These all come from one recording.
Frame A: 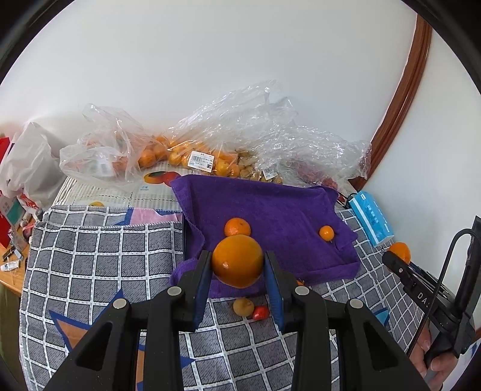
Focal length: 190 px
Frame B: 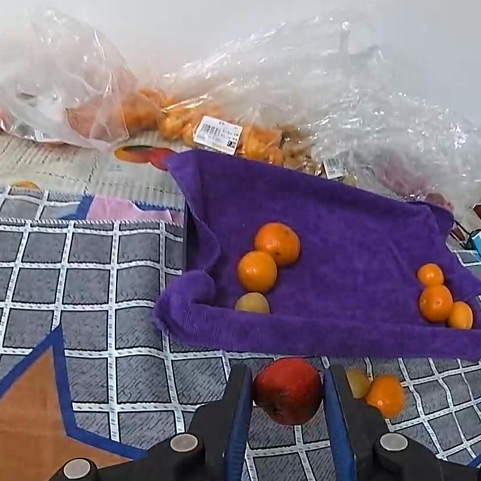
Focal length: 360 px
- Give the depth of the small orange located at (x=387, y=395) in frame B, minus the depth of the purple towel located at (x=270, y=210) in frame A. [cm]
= -12
